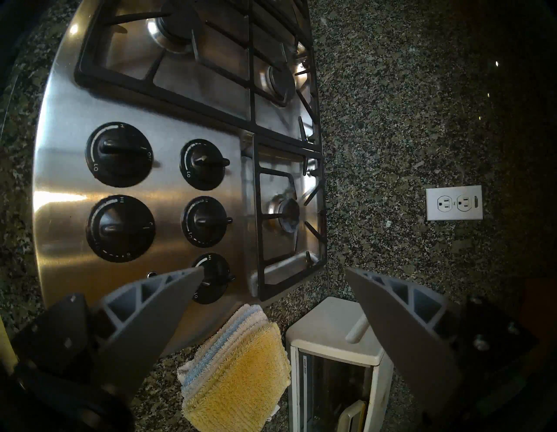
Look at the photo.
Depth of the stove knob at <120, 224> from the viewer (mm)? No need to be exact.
196 mm
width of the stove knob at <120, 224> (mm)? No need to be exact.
67 mm
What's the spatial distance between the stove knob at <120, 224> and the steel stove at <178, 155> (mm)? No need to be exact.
106 mm
